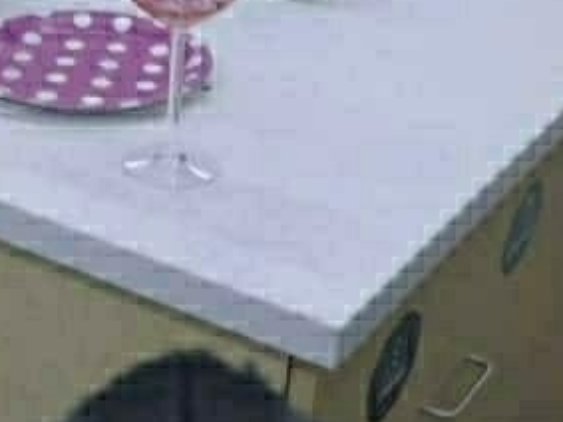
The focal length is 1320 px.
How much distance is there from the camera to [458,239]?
3.099 ft

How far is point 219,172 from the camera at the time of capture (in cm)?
94.8

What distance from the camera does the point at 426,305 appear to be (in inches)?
39.71

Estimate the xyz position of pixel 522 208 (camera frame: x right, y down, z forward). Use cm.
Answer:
(21.3, -0.2, 117.7)

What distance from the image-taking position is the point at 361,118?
105.6 cm

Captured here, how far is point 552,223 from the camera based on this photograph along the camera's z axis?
4.328 ft

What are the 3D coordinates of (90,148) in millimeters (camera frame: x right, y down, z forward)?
(-141, -47, 972)

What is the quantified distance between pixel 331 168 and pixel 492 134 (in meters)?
0.153

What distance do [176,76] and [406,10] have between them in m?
0.424

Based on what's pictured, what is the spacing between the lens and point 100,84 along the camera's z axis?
42.37 inches

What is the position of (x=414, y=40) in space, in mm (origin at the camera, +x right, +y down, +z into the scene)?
(121, -155, 1225)

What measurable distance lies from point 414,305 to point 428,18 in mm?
395

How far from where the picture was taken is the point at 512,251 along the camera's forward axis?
3.946 feet

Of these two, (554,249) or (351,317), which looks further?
(554,249)

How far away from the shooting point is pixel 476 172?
98.4 centimetres

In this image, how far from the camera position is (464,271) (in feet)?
3.535

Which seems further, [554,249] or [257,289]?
[554,249]

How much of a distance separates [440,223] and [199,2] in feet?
0.724

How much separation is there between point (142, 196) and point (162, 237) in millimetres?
61

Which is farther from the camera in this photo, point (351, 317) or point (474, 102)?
point (474, 102)

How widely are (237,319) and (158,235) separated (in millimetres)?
85
